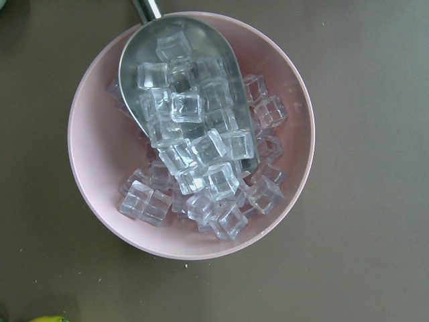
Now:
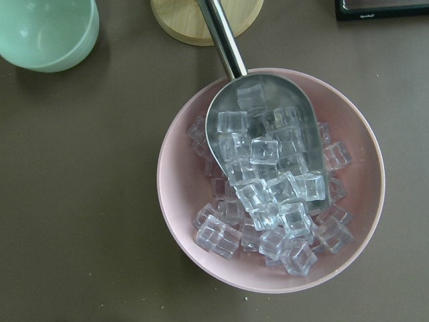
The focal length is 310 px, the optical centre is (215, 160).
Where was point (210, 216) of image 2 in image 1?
[135, 182]
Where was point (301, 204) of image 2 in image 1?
[227, 164]
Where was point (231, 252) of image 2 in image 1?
[161, 219]
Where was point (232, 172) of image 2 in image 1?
[153, 132]
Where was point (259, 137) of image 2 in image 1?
[182, 93]
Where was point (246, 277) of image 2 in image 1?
[173, 244]
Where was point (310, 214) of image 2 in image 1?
[241, 175]
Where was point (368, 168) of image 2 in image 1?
[301, 123]
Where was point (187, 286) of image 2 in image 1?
[125, 257]
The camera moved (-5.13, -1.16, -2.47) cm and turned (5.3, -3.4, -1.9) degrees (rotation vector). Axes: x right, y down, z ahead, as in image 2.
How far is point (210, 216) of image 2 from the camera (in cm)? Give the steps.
Same point in image 1: (135, 182)
Lens distortion: small
With the camera's turn undone = (135, 182) rotated by (-5.3, 3.4, 1.9) degrees = (152, 208)
Disparity in x = 152 − 210 = -58 px
Pixels from centre = 152 − 215 = -63 px
Depth = (focal length × move right − pixels from centre × move ahead) ÷ disparity = (310 × (-5.13) − (-63) × (-2.47)) ÷ (-58) = (-1590.3 − 155.61) ÷ (-58) = -1745.91 ÷ (-58) = 30.1 cm
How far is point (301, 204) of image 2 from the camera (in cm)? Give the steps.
Same point in image 1: (227, 164)
Lens distortion: small
With the camera's turn undone = (227, 164) rotated by (-5.3, 3.4, 1.9) degrees = (245, 194)
Disparity in x = 245 − 301 = -56 px
Pixels from centre = 245 − 215 = 30 px
Depth = (focal length × move right − pixels from centre × move ahead) ÷ disparity = (310 × (-5.13) − 30 × (-2.47)) ÷ (-56) = (-1590.3 − (-74.1)) ÷ (-56) = -1516.2 ÷ (-56) = 27.1 cm
